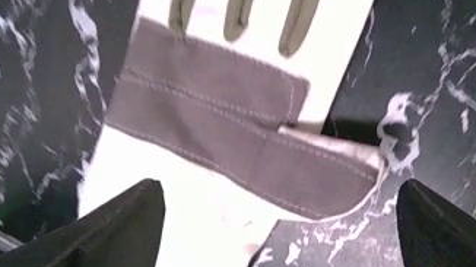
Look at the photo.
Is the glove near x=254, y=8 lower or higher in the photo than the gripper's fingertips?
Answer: higher
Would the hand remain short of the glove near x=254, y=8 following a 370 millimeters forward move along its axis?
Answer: no
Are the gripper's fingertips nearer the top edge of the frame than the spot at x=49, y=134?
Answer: no
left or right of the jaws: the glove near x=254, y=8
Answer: left
